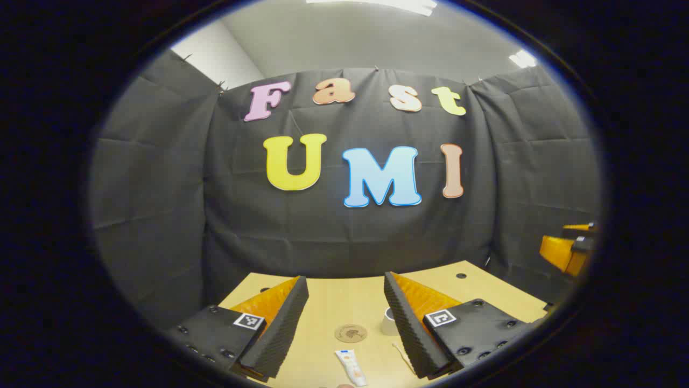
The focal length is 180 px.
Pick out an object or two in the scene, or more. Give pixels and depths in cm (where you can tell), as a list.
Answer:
- wooden desktop (333, 302): 57.0 cm
- white cup (389, 322)
- thin pale toothbrush (403, 355)
- round brown coaster (351, 333)
- white toothpaste tube (351, 367)

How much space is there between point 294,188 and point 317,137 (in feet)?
1.05

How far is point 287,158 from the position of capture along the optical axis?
2.717ft

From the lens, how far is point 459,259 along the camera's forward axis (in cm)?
81.1

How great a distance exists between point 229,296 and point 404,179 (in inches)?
39.21

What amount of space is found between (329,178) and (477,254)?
1066 millimetres

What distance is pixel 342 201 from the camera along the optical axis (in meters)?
0.83

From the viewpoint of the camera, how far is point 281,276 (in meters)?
0.83

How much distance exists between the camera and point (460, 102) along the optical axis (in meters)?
0.77

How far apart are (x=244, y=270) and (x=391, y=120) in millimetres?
1290

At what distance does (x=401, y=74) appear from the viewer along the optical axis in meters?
0.79

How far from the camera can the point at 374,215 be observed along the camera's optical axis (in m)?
0.81

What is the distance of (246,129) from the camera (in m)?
0.84

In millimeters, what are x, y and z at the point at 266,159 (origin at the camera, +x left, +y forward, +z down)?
(419, 839, -231)

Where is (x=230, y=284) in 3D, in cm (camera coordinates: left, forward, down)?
(79.1, 85.4, 68.7)
